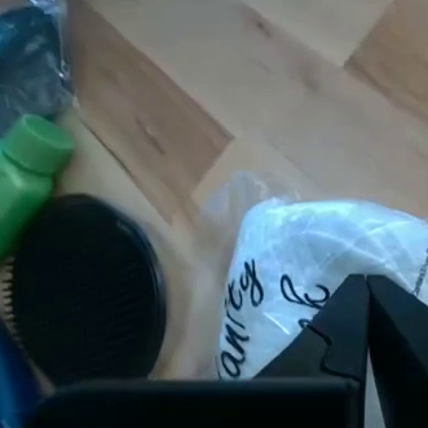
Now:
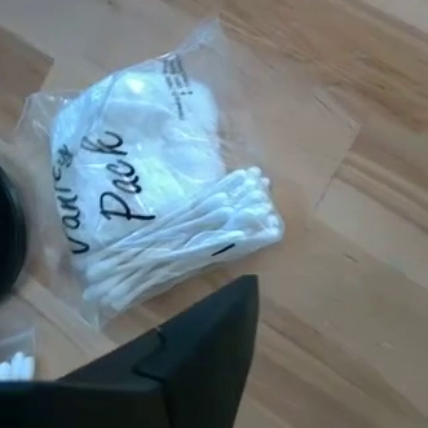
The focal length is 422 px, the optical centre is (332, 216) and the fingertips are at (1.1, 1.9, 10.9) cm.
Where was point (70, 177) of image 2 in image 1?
[251, 316]
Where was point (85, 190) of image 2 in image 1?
[261, 337]
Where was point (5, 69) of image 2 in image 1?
[178, 135]
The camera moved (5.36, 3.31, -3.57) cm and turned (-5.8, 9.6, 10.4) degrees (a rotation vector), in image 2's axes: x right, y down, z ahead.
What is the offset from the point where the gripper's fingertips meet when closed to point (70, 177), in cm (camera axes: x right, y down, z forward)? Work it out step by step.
In image 1: (251, 316)
Lens distortion: small
Corrected for the turn = (251, 316) rotated by (5.8, -9.6, -10.4) degrees = (194, 295)
Shift in x = 194 − 70 = 124 px
Pixels from centre = 194 − 332 = -138 px
Depth = (focal length × move right − pixels from centre × move ahead) / shift = (422 × 5.36 − (-138) × (-3.57)) / 124 = (2261.92 − 492.66) / 124 = 1769.26 / 124 = 14.3 cm
Right of the camera = (x − centre x) × depth / focal length = (70 − 332) × 14.3 / 422 = -8.9 cm
Down from the camera = (y − centre y) × depth / focal length = (177 − 216) × 14.3 / 422 = -1.3 cm
From the fingertips = (right, down, depth) − fingertips = (-8.9, -1.3, 14.3) − (1.1, 1.9, 10.9) = (-10.0, -3.2, 3.4) cm
Between the fingers? no
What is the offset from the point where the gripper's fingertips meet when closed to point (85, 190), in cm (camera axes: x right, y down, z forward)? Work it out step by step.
In image 1: (261, 337)
Lens distortion: small
Corrected for the turn = (261, 337) rotated by (5.8, -9.6, -10.4) degrees = (209, 313)
Shift in x = 209 − 85 = 124 px
Pixels from centre = 209 − 332 = -123 px
Depth = (focal length × move right − pixels from centre × move ahead) / shift = (422 × 5.36 − (-123) × (-3.57)) / 124 = (2261.92 − 439.11) / 124 = 1822.81 / 124 = 14.7 cm
Right of the camera = (x − centre x) × depth / focal length = (85 − 332) × 14.7 / 422 = -8.6 cm
Down from the camera = (y − centre y) × depth / focal length = (190 − 216) × 14.7 / 422 = -0.9 cm
From the fingertips = (right, down, depth) − fingertips = (-8.6, -0.9, 14.7) − (1.1, 1.9, 10.9) = (-9.7, -2.8, 3.8) cm
Between the fingers? no
